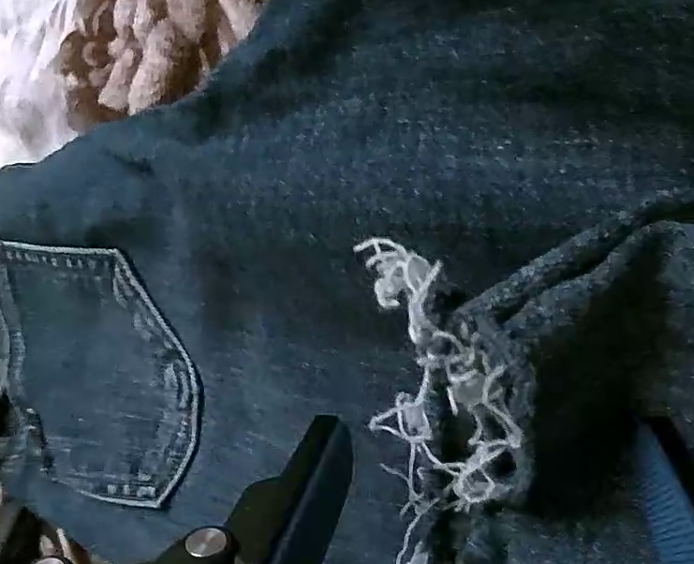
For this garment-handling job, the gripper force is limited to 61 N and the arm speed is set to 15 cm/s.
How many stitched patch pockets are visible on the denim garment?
One pocket.
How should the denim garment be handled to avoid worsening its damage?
It should be grasped by intact, sturdy fabric rather than by the loose white threads.
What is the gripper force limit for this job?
The gripper force limit is 61 N.
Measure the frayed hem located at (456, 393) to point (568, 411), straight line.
It comes to 0.9 in.
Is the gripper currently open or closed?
The gripper is open.
